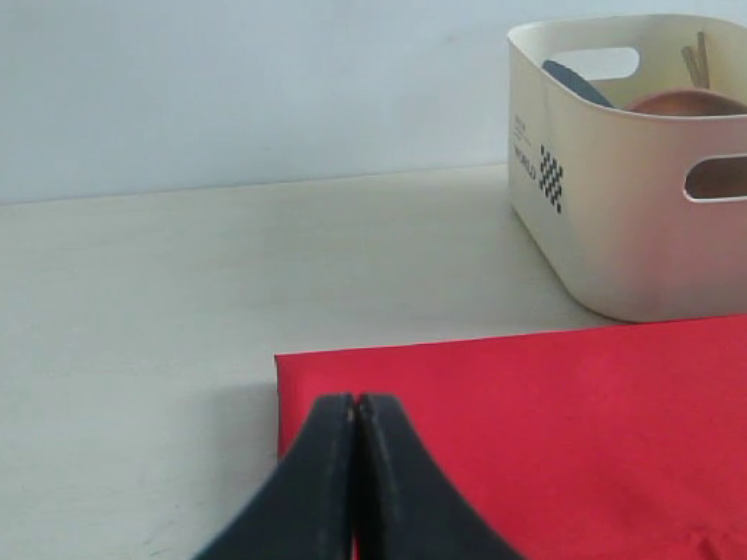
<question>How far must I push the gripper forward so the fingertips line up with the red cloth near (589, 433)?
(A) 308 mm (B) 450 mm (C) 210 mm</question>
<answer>(C)</answer>
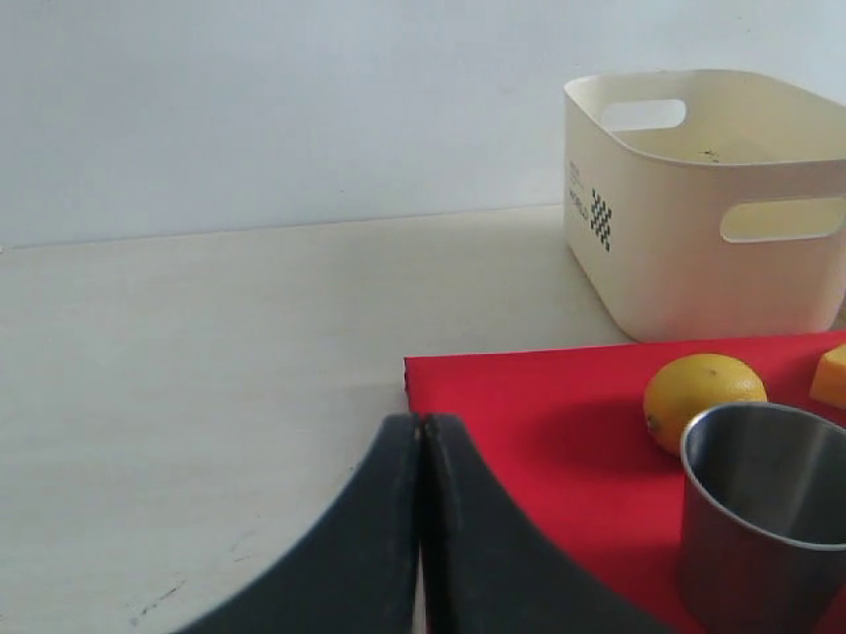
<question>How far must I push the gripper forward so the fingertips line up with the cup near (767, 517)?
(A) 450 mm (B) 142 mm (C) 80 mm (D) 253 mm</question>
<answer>(B)</answer>
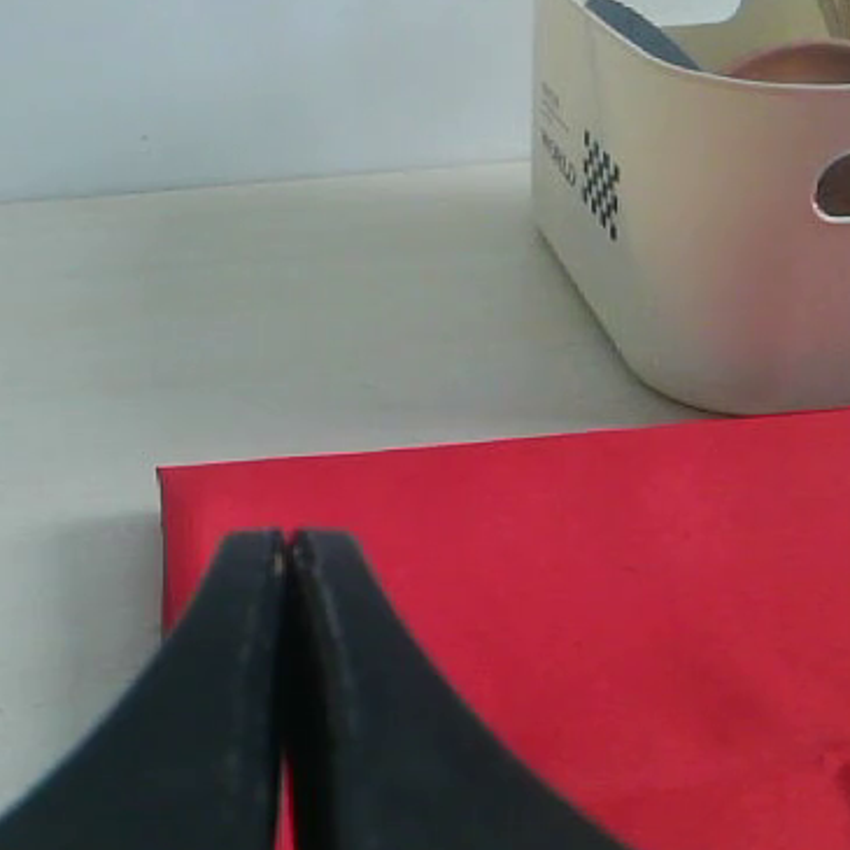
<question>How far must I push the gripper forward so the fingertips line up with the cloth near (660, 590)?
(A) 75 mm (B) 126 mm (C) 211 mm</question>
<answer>(C)</answer>
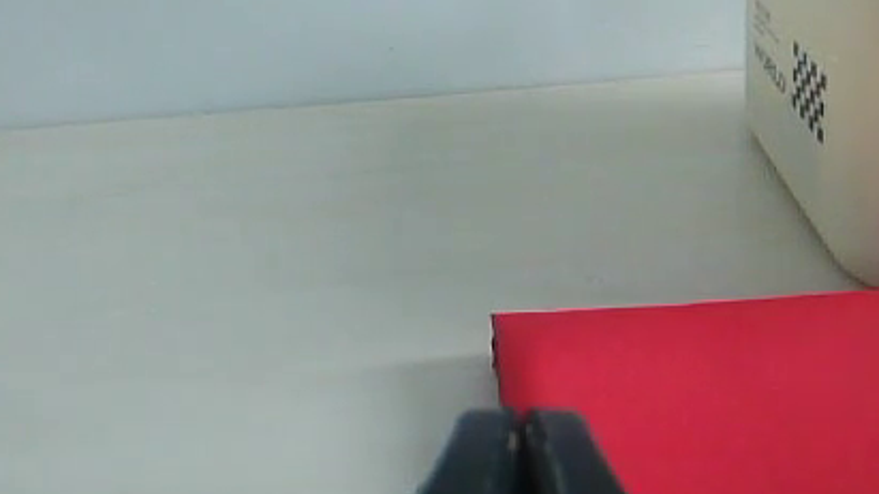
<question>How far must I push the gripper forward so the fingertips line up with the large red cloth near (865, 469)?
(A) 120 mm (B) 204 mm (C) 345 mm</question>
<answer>(B)</answer>
